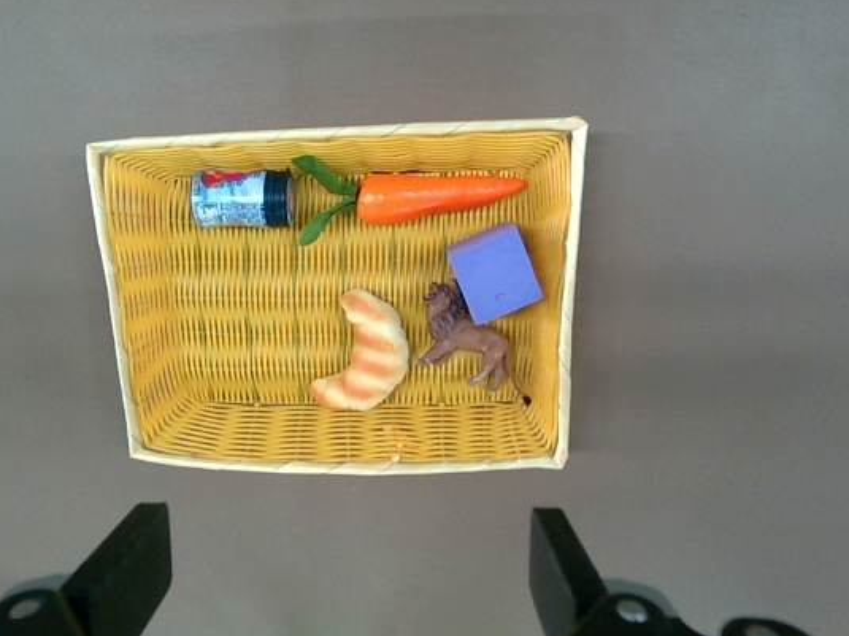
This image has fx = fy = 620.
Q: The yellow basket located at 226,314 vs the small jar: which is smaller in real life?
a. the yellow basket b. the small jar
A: b.
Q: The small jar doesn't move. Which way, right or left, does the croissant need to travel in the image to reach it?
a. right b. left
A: b.
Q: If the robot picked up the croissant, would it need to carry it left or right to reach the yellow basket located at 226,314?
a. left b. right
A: a.
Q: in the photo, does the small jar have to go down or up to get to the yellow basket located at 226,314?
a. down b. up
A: a.
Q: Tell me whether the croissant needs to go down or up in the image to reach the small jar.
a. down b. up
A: b.
